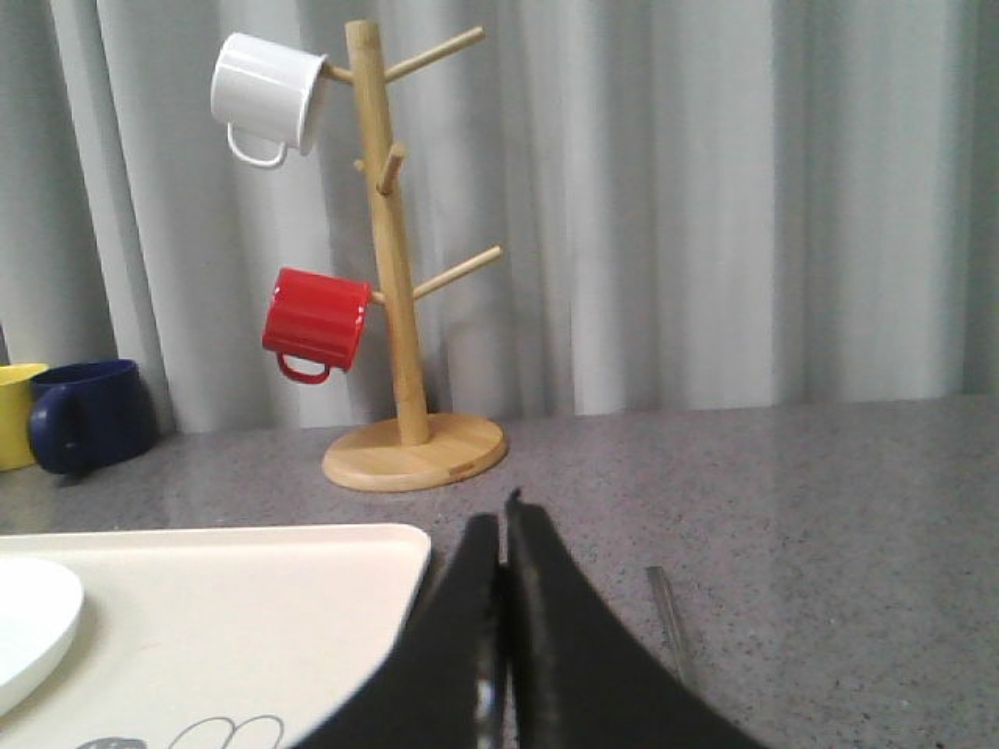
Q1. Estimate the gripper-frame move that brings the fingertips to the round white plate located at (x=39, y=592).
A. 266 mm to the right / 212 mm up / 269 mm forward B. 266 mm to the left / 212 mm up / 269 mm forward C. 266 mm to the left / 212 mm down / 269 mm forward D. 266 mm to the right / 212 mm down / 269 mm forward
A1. C.

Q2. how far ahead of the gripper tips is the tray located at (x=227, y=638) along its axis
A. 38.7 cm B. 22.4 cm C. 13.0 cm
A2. B.

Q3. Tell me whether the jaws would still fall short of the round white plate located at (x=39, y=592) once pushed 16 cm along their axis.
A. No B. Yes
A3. B.

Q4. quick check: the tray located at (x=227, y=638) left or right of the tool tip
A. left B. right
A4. A.

